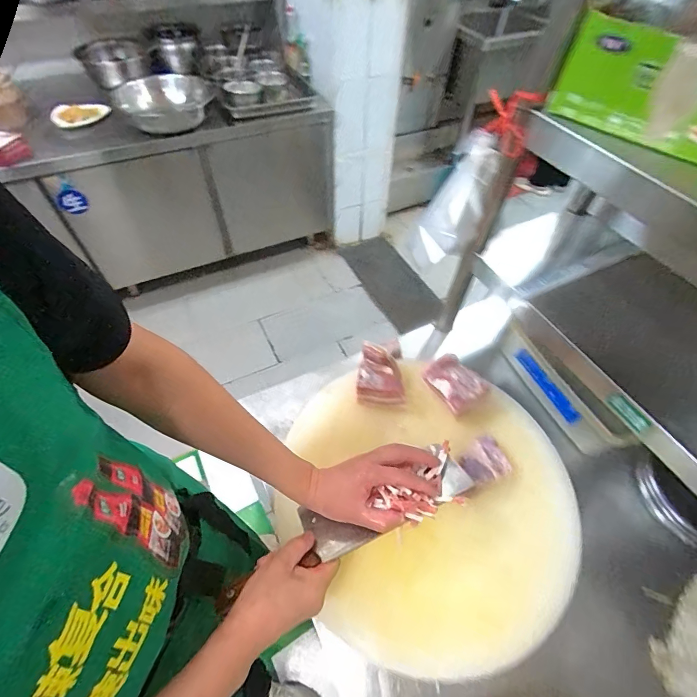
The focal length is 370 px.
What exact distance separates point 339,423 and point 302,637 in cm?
95.7

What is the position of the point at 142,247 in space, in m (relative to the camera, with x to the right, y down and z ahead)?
(-1.115, -0.550, 2.031)

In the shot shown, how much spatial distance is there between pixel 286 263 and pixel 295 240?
0.22 m

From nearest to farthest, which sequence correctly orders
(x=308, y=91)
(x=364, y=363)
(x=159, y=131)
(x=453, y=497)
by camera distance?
(x=453, y=497) → (x=364, y=363) → (x=159, y=131) → (x=308, y=91)

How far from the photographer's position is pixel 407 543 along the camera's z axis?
561mm

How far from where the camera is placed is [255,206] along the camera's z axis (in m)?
1.84

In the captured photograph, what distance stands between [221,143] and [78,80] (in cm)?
65.7

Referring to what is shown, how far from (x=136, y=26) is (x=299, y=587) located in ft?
6.88

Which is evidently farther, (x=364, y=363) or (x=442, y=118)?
(x=442, y=118)

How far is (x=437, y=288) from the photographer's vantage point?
7.037 ft

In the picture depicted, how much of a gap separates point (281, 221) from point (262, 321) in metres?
0.53

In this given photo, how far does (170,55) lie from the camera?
160.9 cm

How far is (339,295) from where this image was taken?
6.707 ft

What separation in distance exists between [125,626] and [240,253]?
1858 mm

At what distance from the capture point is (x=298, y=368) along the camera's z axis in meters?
1.76

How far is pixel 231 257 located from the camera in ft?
6.72

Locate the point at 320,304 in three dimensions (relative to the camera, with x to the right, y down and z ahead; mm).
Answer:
(-153, -238, 2022)

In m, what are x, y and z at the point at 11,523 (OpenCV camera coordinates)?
(-0.196, 0.101, 0.218)

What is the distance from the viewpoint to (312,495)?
0.47 meters

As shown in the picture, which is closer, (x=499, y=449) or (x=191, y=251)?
(x=499, y=449)

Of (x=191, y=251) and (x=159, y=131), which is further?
(x=191, y=251)

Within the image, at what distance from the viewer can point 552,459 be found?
1.902 feet

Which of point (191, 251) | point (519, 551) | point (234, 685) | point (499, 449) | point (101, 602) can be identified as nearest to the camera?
point (101, 602)
